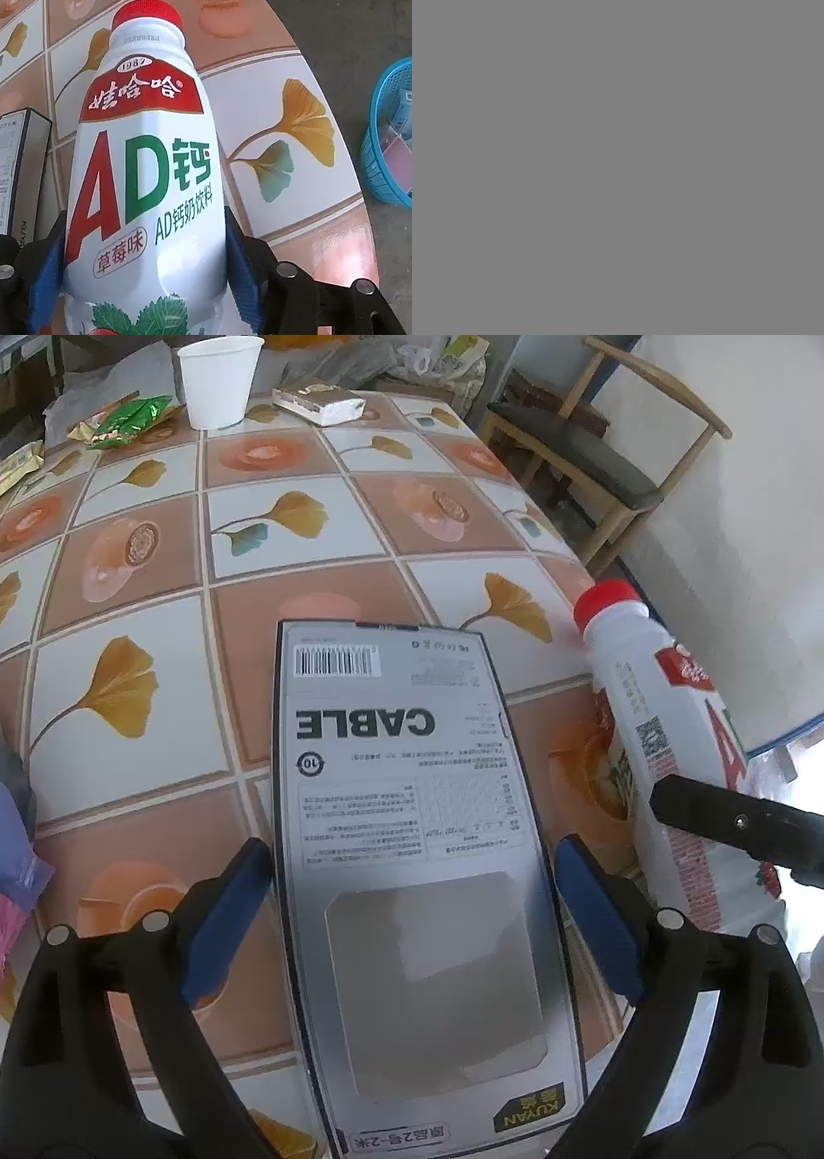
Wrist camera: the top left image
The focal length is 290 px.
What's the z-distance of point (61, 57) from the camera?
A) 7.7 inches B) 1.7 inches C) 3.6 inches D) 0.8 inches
A
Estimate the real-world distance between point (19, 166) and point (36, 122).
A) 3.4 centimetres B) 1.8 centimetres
A
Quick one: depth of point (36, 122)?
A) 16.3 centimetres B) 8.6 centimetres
A
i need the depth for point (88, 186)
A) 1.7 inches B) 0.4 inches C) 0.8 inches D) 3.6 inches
D
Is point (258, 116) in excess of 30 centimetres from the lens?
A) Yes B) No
B
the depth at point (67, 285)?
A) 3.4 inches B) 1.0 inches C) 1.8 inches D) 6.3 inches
A
